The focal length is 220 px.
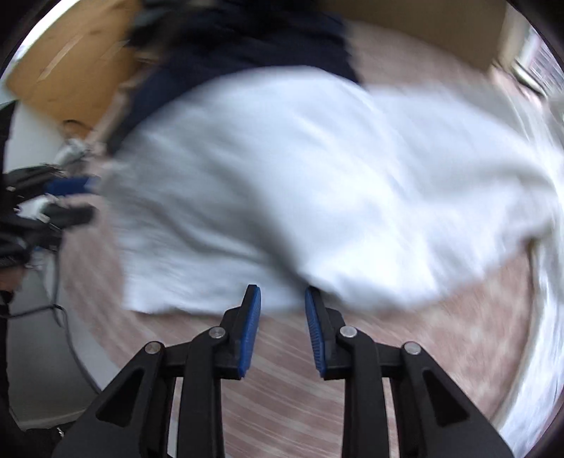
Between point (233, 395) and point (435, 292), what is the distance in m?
0.16

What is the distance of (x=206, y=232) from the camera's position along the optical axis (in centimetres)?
13.9

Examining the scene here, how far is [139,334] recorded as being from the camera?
14.7 centimetres

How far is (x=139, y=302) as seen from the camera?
0.479 feet

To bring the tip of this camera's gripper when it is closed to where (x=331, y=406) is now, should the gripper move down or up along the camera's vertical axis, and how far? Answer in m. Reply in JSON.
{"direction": "down", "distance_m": 0.080}

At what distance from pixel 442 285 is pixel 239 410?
169 mm

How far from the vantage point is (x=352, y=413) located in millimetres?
40

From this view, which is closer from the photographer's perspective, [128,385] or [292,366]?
[128,385]

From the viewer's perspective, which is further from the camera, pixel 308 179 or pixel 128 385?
pixel 308 179

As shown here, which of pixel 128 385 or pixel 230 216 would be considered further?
pixel 230 216

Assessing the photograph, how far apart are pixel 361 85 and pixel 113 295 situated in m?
0.32

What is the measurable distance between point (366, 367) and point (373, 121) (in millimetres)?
156

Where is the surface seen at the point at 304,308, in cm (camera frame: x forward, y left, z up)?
(13.0, -1.4, -4.6)

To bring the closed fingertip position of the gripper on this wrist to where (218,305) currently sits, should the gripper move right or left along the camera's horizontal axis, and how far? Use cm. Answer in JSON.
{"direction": "left", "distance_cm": 4.4}

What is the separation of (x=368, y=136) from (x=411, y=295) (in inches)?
4.37

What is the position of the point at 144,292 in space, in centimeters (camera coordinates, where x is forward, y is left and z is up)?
(14.7, 11.3, -4.7)

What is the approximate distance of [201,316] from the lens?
0.466 feet

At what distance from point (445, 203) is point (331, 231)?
0.09 meters

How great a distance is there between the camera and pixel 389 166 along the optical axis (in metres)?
0.13

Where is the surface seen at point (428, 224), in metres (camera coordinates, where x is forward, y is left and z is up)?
(0.122, -0.099, 0.007)

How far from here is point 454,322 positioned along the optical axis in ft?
0.35

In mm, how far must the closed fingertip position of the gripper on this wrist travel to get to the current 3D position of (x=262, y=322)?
25

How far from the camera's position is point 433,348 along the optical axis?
0.347ft

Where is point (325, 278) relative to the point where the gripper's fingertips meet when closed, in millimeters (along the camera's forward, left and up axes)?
(-16, -22, 13)

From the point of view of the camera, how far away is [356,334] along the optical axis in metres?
0.07
